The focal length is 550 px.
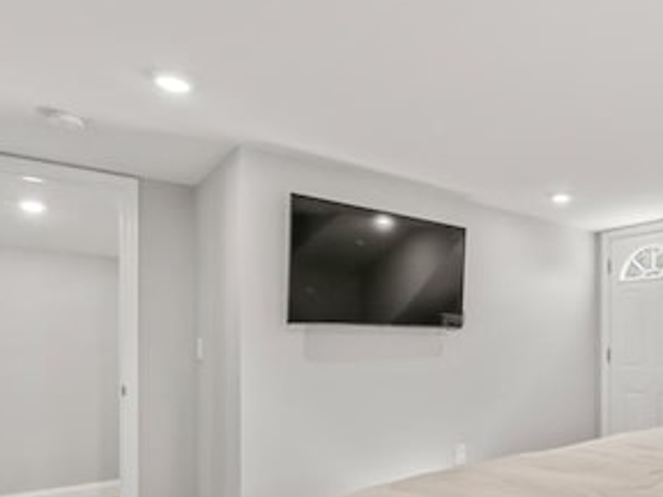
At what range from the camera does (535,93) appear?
85.5 inches

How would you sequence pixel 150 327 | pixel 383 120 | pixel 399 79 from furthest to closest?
pixel 150 327 > pixel 383 120 > pixel 399 79

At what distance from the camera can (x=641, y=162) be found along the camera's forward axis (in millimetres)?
2778

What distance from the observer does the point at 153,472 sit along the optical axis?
3664 millimetres

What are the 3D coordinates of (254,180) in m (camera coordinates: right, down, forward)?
(-0.34, -0.33, 3.17)

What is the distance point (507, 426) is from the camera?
150 inches

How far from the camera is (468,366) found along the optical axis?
3698mm

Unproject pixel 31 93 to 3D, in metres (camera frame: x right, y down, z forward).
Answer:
(-1.10, -0.57, 2.70)

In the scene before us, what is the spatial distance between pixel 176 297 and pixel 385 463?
5.58ft

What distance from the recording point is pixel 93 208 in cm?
422

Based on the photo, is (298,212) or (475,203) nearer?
(298,212)

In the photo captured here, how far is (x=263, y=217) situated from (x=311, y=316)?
1.89ft

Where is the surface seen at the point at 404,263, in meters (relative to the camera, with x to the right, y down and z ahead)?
(0.48, 0.10, 3.43)

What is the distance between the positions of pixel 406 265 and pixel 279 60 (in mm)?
1600

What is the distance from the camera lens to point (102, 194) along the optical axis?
3977 millimetres

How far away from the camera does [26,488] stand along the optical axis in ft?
14.9

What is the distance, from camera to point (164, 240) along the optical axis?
12.9 ft

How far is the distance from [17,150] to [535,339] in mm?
3342

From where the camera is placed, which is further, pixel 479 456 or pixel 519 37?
pixel 479 456

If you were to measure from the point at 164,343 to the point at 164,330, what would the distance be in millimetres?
87

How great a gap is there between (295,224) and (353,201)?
41 centimetres

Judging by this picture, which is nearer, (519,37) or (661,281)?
(519,37)

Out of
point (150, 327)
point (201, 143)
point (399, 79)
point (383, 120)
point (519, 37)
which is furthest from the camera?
point (150, 327)
